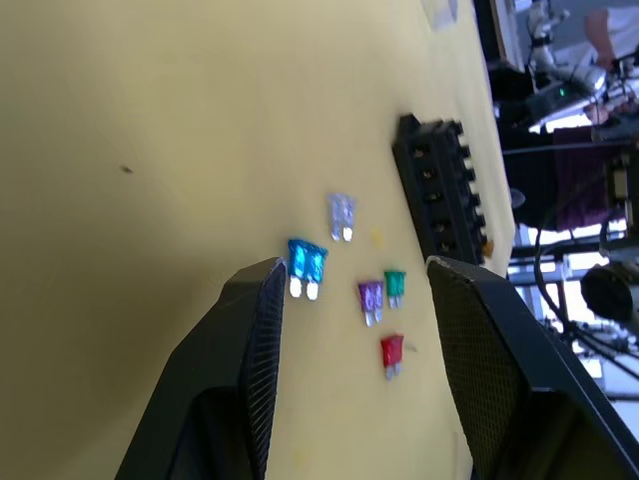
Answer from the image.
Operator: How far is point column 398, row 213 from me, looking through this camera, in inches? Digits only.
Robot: 8.8
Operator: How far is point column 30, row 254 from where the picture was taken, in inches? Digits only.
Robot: 2.8
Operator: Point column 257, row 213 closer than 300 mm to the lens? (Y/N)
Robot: Y.
